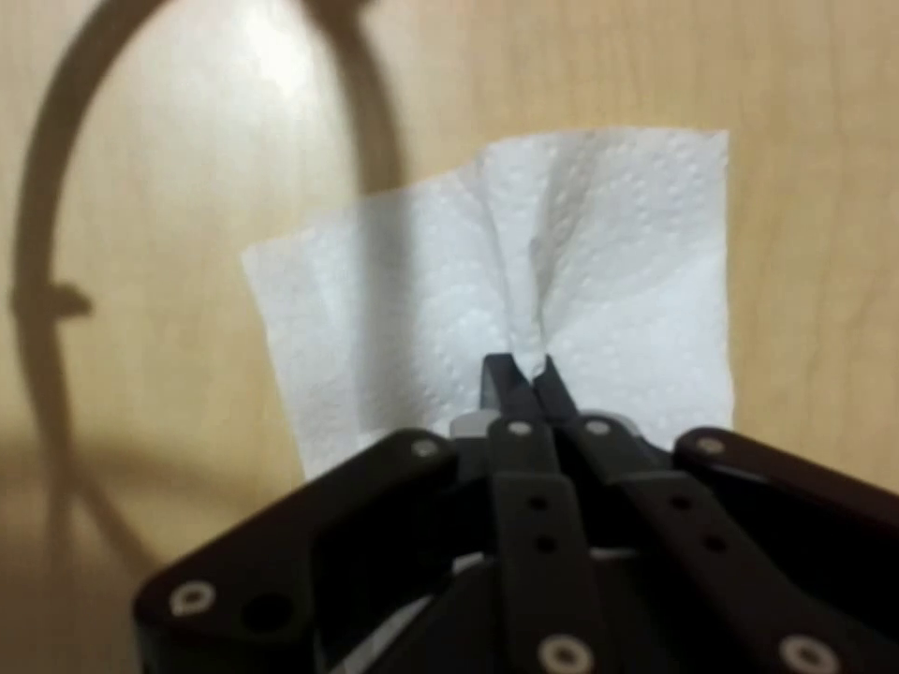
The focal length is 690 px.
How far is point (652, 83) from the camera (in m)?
0.171
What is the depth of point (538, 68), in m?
0.172
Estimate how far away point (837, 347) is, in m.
0.170
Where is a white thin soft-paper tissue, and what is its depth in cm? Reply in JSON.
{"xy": [543, 254], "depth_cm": 15.9}
